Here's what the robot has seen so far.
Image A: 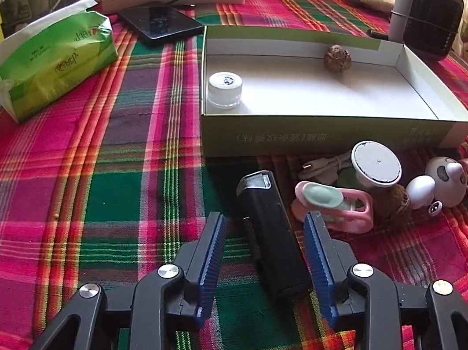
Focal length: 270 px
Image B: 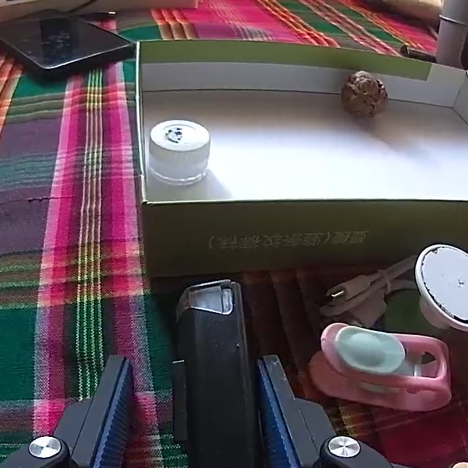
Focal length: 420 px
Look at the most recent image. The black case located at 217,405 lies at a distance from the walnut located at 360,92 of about 202 mm.
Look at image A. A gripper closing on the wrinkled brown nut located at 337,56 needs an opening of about 29 mm.
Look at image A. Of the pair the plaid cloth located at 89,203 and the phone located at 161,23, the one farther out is the phone.
